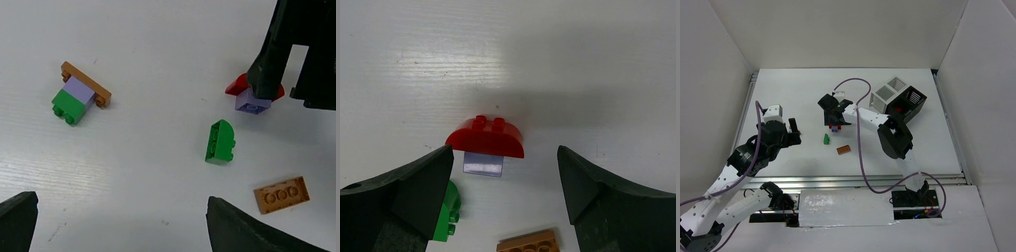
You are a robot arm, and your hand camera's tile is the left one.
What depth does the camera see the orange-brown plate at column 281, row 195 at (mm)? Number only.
390

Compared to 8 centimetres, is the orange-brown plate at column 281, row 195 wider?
No

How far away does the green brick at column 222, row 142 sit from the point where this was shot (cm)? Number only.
36.0

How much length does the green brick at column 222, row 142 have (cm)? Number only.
4.9

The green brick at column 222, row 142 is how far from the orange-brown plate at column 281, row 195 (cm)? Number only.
10.9

